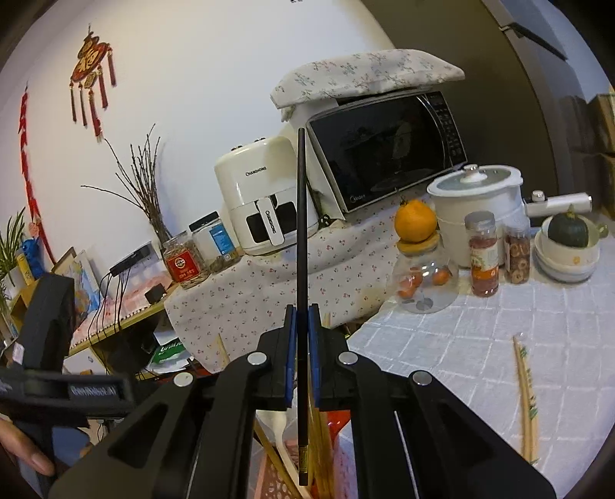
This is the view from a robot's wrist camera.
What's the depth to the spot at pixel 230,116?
Approximately 29.3 in
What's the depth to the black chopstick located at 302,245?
Approximately 5.5 in
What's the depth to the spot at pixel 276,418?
Approximately 7.2 in
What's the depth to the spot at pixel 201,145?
Approximately 29.9 in
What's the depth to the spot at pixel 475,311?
Approximately 12.8 in
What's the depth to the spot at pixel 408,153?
Approximately 21.2 in
